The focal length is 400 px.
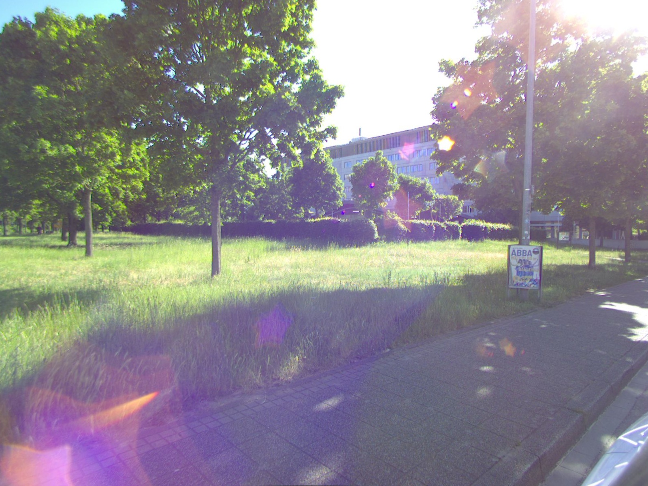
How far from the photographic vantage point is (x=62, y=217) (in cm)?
2922

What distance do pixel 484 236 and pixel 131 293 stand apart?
4285 cm

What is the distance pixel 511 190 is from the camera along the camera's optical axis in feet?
40.3

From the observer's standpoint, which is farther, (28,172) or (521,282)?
(28,172)

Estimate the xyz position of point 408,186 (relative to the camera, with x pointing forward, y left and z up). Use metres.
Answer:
(41.32, -8.54, 5.57)

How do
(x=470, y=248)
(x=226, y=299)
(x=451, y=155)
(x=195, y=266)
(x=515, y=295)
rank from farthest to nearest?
1. (x=470, y=248)
2. (x=195, y=266)
3. (x=451, y=155)
4. (x=515, y=295)
5. (x=226, y=299)

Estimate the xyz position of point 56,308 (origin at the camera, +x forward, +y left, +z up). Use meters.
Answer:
(5.35, 3.63, -0.86)

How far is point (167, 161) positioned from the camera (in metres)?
9.37

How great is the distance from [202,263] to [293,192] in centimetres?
2608

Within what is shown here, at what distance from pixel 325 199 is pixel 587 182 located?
31.2 m

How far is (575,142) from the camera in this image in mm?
10879

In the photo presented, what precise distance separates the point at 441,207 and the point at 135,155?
116ft

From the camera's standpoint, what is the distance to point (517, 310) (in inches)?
294

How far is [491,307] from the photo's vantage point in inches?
284

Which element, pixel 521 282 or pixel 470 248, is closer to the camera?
pixel 521 282

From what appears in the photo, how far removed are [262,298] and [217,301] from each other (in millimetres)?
782

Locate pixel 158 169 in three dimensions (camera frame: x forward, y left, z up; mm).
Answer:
(9400, 3943, 1694)

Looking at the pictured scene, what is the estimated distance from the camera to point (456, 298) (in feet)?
24.5

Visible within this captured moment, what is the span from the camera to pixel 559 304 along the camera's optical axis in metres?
8.57

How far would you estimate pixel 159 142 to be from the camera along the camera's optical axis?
10.7 m

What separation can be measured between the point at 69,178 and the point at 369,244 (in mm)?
20910

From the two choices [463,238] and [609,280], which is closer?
[609,280]

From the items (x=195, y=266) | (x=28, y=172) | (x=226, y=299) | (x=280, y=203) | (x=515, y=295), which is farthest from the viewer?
(x=280, y=203)
